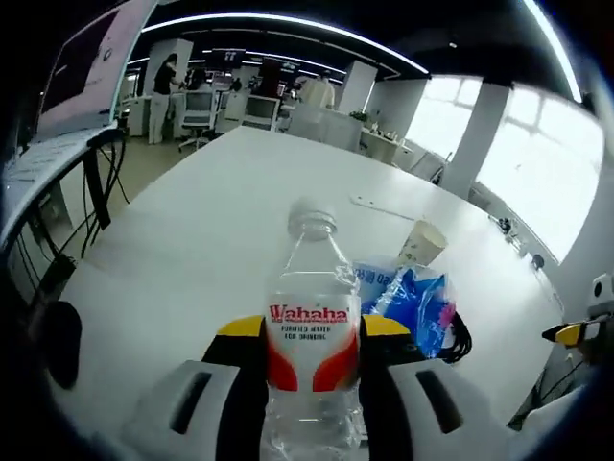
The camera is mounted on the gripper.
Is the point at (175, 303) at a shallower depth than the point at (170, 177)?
Yes.
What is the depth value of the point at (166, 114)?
~223.5 centimetres.
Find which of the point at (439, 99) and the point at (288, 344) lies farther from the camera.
The point at (439, 99).
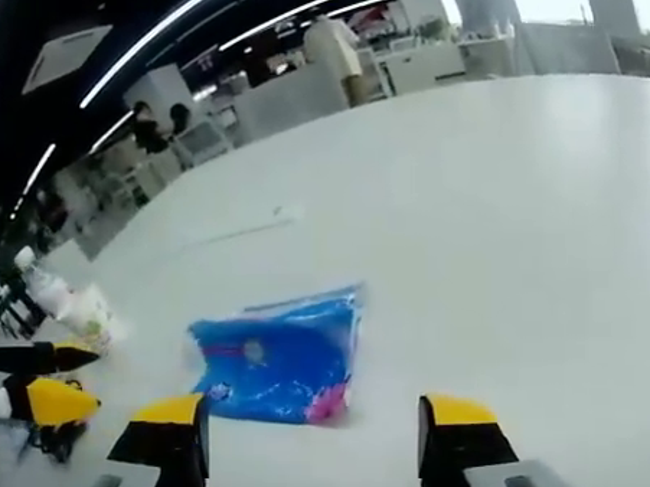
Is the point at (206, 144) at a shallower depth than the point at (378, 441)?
No.
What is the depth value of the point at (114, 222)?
~433.5 centimetres.
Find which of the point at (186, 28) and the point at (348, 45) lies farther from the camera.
The point at (186, 28).
